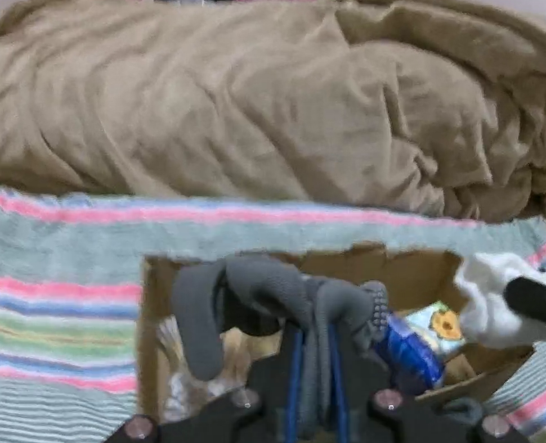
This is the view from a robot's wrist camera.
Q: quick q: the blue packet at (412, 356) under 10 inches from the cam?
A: yes
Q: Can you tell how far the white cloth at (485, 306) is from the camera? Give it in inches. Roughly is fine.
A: 6 inches
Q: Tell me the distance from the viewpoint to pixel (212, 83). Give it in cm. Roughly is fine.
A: 38 centimeters
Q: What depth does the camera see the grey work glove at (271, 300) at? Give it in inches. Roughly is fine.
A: 5 inches
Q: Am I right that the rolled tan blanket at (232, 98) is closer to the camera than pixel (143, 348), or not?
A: no
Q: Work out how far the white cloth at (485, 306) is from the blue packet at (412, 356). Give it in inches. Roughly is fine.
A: 2 inches
